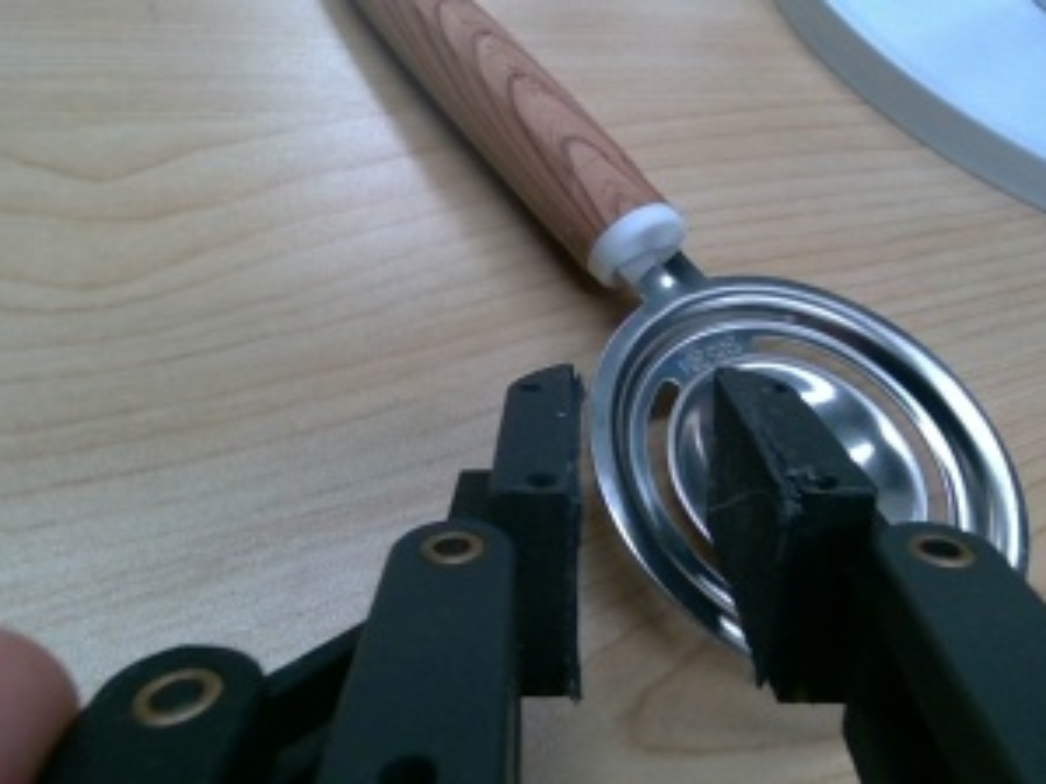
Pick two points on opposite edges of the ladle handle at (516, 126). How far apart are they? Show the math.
True size ≈ 1.9 cm
Endpoints: (483, 156), (559, 88)
Size in the image = √((559 − 483)² + (156 − 88)²) = 102 px
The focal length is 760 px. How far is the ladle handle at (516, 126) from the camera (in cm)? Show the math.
Depth = focal length × true size ÷ size in the image = 760 × 1.9 ÷ 102 = 14.2 cm
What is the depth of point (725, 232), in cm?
16.6
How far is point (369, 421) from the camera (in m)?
0.121
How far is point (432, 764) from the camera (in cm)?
4.9
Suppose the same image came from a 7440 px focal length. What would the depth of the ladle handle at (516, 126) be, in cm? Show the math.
Depth = focal length × true size ÷ size in the image = 7440 × 1.9 ÷ 102 = 138.6 cm
